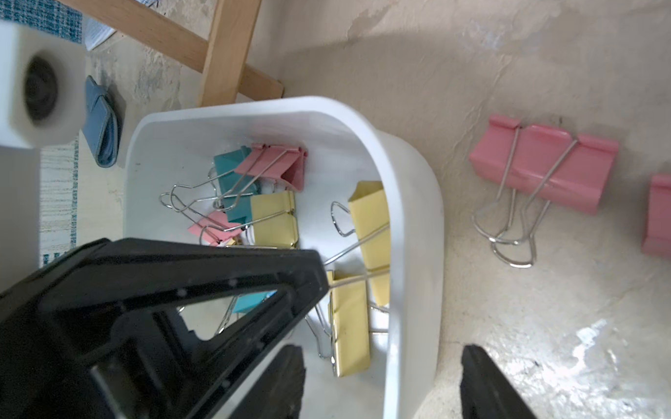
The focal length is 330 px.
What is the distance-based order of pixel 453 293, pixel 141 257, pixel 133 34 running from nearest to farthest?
pixel 141 257, pixel 453 293, pixel 133 34

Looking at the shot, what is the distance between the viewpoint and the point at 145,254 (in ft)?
0.39

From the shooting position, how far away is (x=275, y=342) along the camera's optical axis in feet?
0.42

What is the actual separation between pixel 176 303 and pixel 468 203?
0.419 ft

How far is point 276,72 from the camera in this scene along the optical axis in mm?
250

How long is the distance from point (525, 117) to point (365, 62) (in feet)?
0.33

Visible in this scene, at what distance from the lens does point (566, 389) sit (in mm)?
135

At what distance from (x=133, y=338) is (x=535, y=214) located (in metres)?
0.16

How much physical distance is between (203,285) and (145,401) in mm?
36

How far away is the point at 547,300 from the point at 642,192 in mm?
56

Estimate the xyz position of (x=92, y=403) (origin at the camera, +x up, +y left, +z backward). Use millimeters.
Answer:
(-51, 68, -110)

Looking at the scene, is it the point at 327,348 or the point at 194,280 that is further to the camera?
the point at 327,348

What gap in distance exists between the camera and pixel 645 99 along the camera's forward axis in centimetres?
10.7

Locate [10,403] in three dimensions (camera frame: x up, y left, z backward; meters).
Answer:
(-0.043, 0.077, -0.095)

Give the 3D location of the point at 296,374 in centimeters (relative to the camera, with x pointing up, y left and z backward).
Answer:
(-4.2, 1.0, -9.6)

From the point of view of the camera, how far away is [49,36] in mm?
108

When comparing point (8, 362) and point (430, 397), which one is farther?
point (430, 397)

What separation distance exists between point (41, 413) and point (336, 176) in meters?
0.15

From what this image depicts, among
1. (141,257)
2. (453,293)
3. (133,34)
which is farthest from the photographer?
(133,34)

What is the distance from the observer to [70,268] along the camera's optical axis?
111 mm

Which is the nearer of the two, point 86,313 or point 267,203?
point 86,313

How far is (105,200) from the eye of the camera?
517 mm

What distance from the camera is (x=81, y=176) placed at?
590mm
